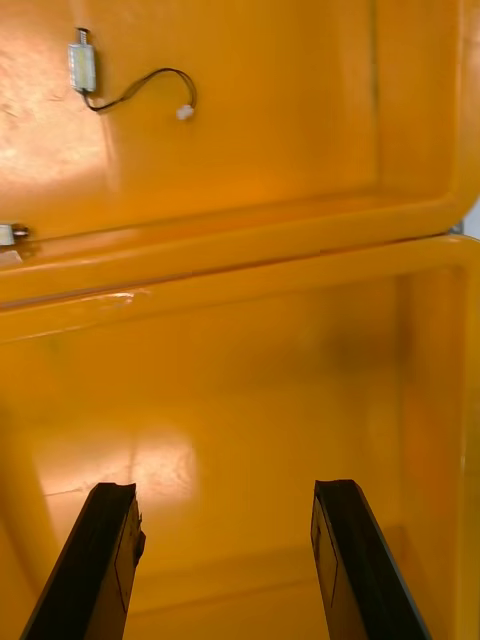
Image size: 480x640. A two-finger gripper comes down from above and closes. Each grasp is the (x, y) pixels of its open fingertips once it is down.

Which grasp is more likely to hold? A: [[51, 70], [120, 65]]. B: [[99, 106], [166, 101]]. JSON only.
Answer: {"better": "A", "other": "misses"}

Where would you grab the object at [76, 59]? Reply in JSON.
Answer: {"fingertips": [[52, 63], [118, 64]]}

